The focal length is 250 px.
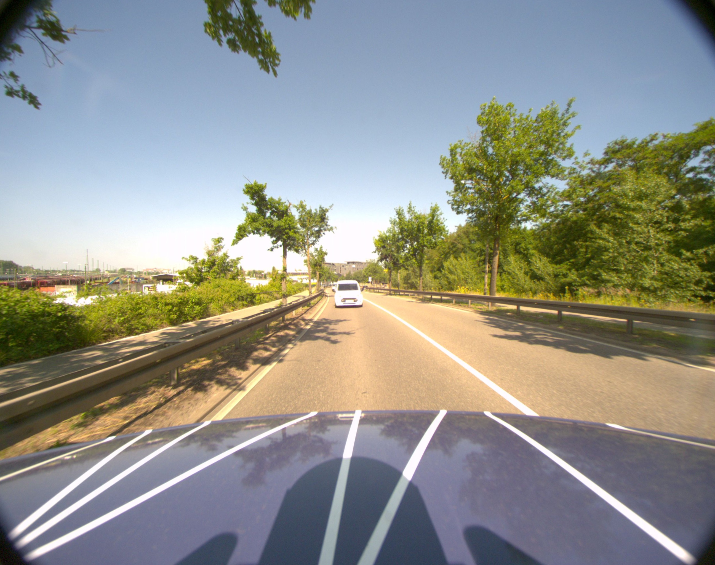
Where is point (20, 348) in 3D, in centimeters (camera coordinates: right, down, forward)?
(-681, 127, 505)

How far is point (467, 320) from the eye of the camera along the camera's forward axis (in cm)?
1045

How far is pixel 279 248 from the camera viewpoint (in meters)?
12.5

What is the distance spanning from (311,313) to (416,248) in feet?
46.0

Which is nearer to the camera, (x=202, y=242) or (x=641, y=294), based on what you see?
(x=641, y=294)

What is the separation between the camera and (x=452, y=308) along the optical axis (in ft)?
47.7

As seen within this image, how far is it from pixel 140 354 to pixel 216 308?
20.8 ft

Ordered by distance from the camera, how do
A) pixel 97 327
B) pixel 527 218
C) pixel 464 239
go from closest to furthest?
pixel 97 327 → pixel 527 218 → pixel 464 239

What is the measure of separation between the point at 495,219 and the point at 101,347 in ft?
49.8

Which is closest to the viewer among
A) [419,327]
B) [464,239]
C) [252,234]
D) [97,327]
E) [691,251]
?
[97,327]

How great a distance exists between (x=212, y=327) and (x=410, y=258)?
63.1 feet

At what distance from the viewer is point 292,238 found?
11.9m

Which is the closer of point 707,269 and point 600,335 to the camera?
point 600,335

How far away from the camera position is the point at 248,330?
5313mm

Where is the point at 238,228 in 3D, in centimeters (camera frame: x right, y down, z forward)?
(-513, -239, 1067)

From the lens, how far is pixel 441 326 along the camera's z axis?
9.22 metres

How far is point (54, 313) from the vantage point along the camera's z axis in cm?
528

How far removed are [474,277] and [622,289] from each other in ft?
64.9

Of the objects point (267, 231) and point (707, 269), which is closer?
point (267, 231)

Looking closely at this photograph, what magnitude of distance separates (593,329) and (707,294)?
44.4 feet

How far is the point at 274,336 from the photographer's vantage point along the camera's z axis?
7.46 metres

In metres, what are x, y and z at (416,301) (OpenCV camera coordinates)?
(4.78, 1.39, 20.94)

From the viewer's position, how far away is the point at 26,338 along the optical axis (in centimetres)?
468
